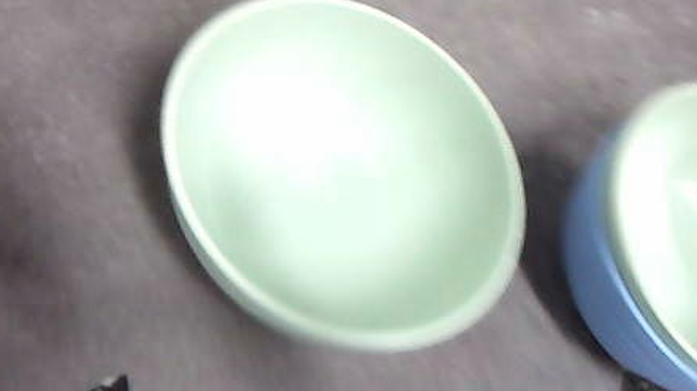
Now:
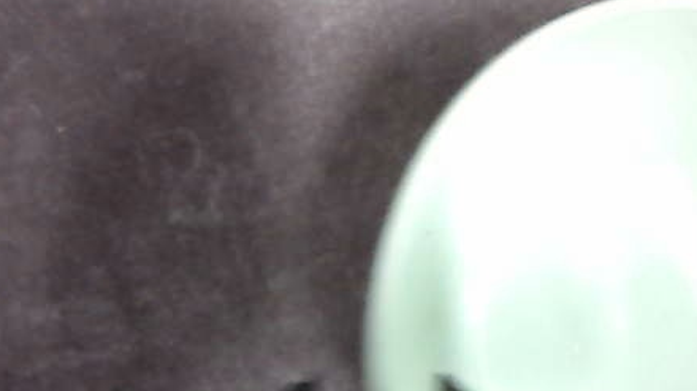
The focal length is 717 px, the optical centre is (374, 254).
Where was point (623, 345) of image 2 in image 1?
[335, 210]
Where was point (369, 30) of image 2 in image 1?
[148, 51]
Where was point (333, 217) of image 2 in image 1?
[142, 155]
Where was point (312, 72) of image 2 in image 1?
[115, 75]
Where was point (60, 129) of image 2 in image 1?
out of view
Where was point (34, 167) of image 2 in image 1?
out of view
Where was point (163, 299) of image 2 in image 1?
[39, 208]
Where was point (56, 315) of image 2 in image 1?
out of view
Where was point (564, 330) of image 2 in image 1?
[298, 204]
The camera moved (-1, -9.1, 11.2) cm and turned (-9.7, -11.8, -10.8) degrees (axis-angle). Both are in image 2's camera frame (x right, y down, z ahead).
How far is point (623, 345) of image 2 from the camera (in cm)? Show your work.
Same point in image 1: (335, 210)
Lens distortion: small
Without the rotation = (335, 210) rotated by (9.7, 11.8, 10.8) degrees = (505, 92)
Disparity in y = 92 - 345 = -253 px
Pixels from centre = 92 - 254 = -162 px
Depth = (focal length × move down - pixels from centre × move ahead) / disparity = (717 × (-9.1) - (-162) × 11.2) / (-253) = (-6524.7 - (-1814.4)) / (-253) = -4710.3 / (-253) = 18.6 cm
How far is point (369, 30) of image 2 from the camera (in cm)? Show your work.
Same point in image 1: (148, 51)
Lens distortion: small
Without the rotation = (148, 51) rotated by (9.7, 11.8, 10.8) degrees = (346, -104)
Disparity in y = -104 - 30 = -134 px
Pixels from centre = -104 - 254 = -358 px
Depth = (focal length × move down - pixels from centre × move ahead) / disparity = (717 × (-9.1) - (-358) × 11.2) / (-134) = (-6524.7 - (-4009.6)) / (-134) = -2515.1 / (-134) = 18.8 cm
